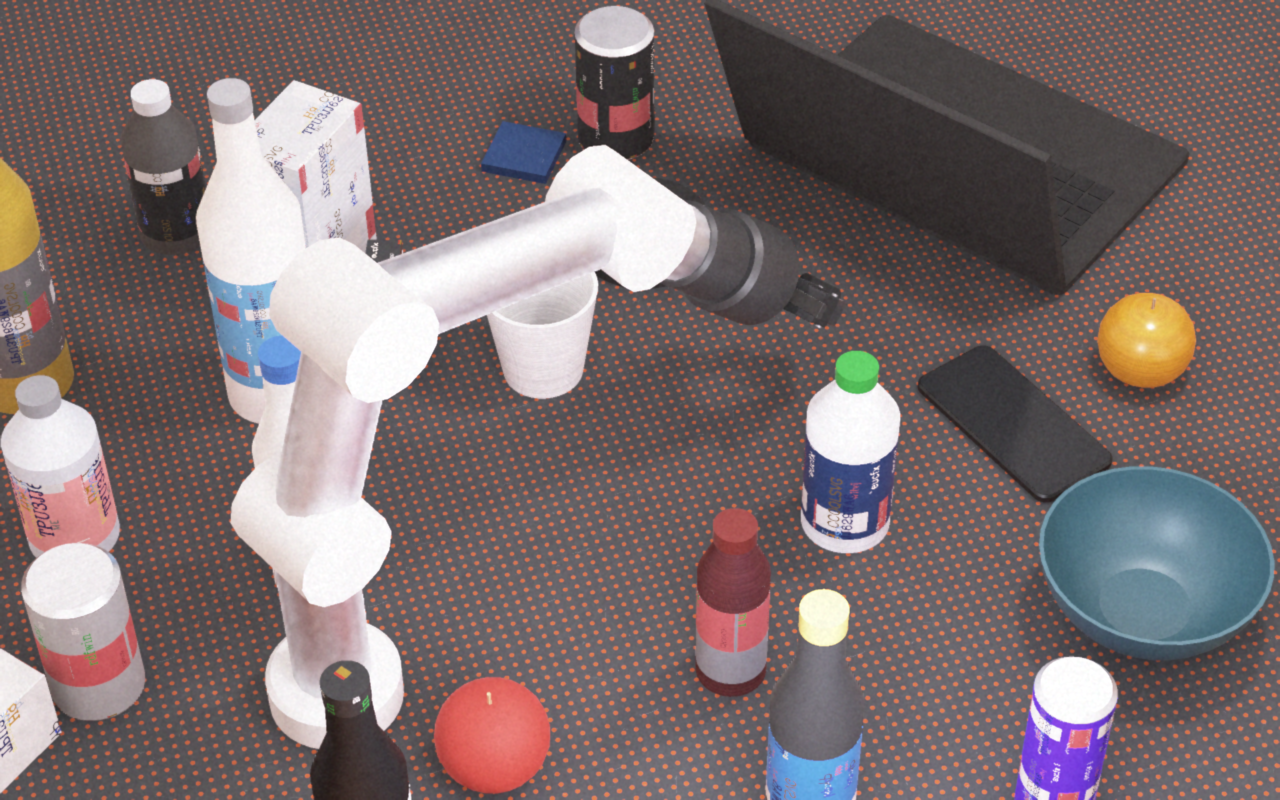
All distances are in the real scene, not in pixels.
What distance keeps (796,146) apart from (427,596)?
0.54 metres

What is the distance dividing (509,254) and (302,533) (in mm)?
221

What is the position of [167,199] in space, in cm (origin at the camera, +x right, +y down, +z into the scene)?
(-38.3, -16.3, 204.9)

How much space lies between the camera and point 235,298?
6.115 ft

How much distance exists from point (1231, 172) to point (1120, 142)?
0.318ft

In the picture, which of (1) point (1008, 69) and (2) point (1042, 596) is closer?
(2) point (1042, 596)

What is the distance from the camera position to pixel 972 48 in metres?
2.27

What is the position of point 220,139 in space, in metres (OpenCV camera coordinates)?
(-0.296, -0.184, 1.784)

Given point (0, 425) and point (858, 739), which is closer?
point (858, 739)

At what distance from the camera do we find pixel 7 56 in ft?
7.46

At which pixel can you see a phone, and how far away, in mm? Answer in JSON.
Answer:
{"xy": [1014, 423], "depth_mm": 1945}

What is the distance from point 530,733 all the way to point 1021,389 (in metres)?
0.52

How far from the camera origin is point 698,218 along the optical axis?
5.823 ft

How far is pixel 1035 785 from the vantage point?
1664 millimetres

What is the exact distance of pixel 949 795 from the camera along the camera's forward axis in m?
1.72

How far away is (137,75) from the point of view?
225.4 centimetres

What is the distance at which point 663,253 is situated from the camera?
1.73 m

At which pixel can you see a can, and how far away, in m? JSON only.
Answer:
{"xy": [1067, 731], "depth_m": 1.609}

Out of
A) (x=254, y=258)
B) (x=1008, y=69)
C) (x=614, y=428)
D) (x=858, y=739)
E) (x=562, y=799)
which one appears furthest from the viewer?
(x=1008, y=69)
